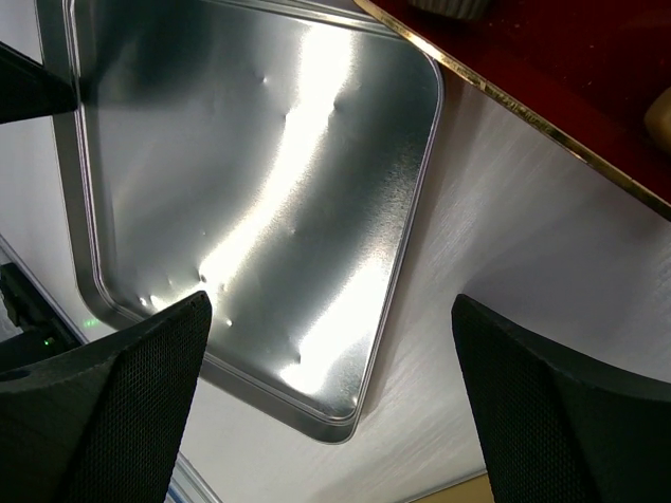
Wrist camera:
Query: Please report the distance between the lens and the surface at (616,330). Measure in centimeters. Roughly is fine.
Result: I'd estimate 12 centimetres.
Query: From where this photo was taken, how far away is the red tray at (591,72), in centimeters? Roughly is fine.
Result: Depth: 10 centimetres.
Query: Need depth of the surface at (105,411) from the camera. Measure in centimeters. Roughly is fine.
Result: About 8 centimetres from the camera.
Query: Tell me the distance from the viewpoint to the surface at (509,36). Measure in centimeters. Roughly is fine.
Result: Approximately 11 centimetres.
Query: What's the camera depth reading for the surface at (253,383), in centimeters? Roughly is fine.
Result: Approximately 24 centimetres.
Query: Which one is less deep in the scene, the surface at (247,250) or the surface at (350,100)?
Result: the surface at (350,100)
Query: Depth estimate for the surface at (160,218), please. Measure in centimeters. Roughly is fine.
Result: Looks like 23 centimetres.
